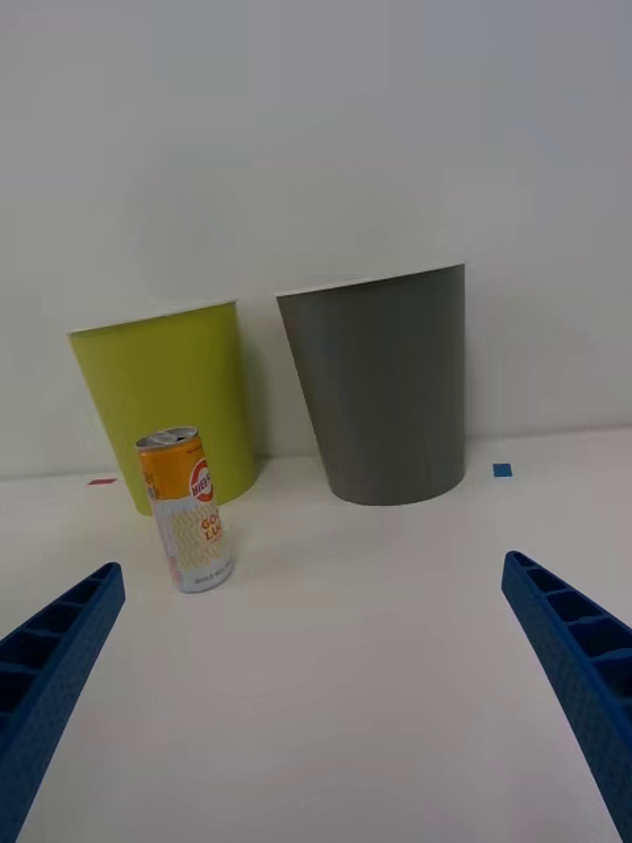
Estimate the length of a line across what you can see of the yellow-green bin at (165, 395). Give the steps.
Actual size ≈ 16.7 cm
Opposite edges: (104, 427), (246, 399)
Size in the image = √((246 − 104)² + (427 − 399)²) = 145 px
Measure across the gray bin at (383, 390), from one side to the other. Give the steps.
Actual size ≈ 16.7 cm
Opposite edges: (306, 403), (465, 379)
Size in the image = √((465 − 306)² + (403 − 379)²) = 161 px
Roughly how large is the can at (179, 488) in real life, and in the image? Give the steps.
Actual size ≈ 14.1 cm
Opposite edges: (165, 430), (205, 591)
Size in the image = √((205 − 165)² + (591 − 430)²) = 166 px
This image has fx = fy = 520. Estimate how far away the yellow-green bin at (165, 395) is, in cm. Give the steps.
Distance from the camera = focal length × actual size ÷ size in the image = 520 × 16.7 ÷ 145 = 59.9 cm
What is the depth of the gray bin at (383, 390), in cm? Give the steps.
Distance from the camera = focal length × actual size ÷ size in the image = 520 × 16.7 ÷ 161 = 53.9 cm
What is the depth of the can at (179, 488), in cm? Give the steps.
Distance from the camera = focal length × actual size ÷ size in the image = 520 × 14.1 ÷ 166 = 44.2 cm
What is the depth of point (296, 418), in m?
0.735
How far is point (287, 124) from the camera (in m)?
0.602
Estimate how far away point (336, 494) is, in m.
0.584
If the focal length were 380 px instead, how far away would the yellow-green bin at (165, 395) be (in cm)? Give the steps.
Distance from the camera = focal length × actual size ÷ size in the image = 380 × 16.7 ÷ 145 = 43.8 cm
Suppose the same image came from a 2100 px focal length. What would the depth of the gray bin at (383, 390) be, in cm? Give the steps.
Distance from the camera = focal length × actual size ÷ size in the image = 2100 × 16.7 ÷ 161 = 217.8 cm
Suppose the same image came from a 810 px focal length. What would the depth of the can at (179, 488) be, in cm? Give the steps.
Distance from the camera = focal length × actual size ÷ size in the image = 810 × 14.1 ÷ 166 = 68.8 cm
